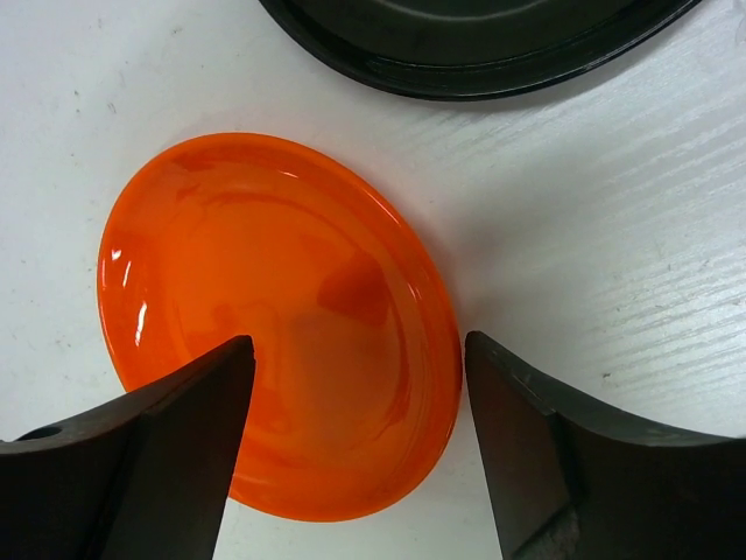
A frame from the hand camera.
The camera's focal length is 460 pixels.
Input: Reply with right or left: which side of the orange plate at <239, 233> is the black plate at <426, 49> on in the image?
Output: right
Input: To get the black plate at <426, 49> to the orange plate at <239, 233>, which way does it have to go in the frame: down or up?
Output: down
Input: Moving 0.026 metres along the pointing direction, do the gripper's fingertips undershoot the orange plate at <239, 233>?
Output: Yes.
